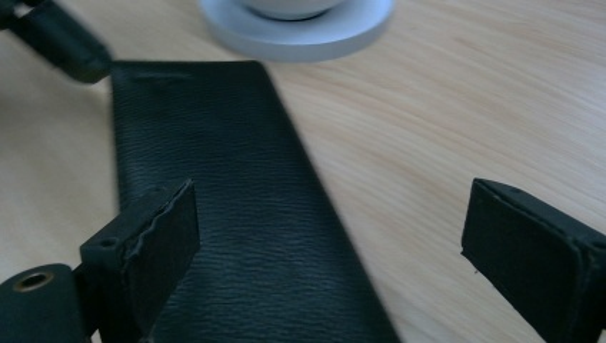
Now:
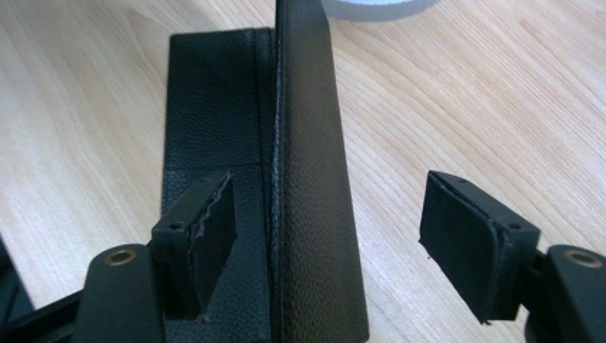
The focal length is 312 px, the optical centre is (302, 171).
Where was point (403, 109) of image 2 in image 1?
[381, 124]
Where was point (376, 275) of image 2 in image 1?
[412, 297]
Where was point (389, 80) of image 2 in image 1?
[359, 103]
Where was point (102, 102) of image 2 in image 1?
[57, 178]
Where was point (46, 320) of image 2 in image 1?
on the gripper
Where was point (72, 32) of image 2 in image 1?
[21, 118]
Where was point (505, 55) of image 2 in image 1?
[455, 64]
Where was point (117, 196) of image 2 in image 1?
hidden
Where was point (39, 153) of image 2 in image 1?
out of view
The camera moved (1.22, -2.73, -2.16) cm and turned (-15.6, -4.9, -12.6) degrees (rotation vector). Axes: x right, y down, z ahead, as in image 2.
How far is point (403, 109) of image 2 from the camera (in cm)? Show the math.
In image 1: (381, 124)
Lens distortion: small
Corrected for the turn = (381, 124) rotated by (15.6, 4.9, 12.6) degrees = (437, 53)
Parallax in y = 53 - 109 = -56 px
Pixels from centre = 53 - 171 = -118 px
Depth = (focal length × move down - pixels from centre × move ahead) / parallax = (312 × (-2.73) - (-118) × (-2.16)) / (-56) = (-851.76 - 254.88) / (-56) = -1106.64 / (-56) = 19.8 cm
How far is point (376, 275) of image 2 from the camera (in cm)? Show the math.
In image 1: (412, 297)
Lens distortion: small
Corrected for the turn = (412, 297) rotated by (15.6, 4.9, 12.6) degrees = (413, 231)
Parallax in y = 231 - 275 = -44 px
Pixels from centre = 231 - 171 = 60 px
Depth = (focal length × move down - pixels from centre × move ahead) / parallax = (312 × (-2.73) - 60 × (-2.16)) / (-44) = (-851.76 - (-129.6)) / (-44) = -722.16 / (-44) = 16.4 cm
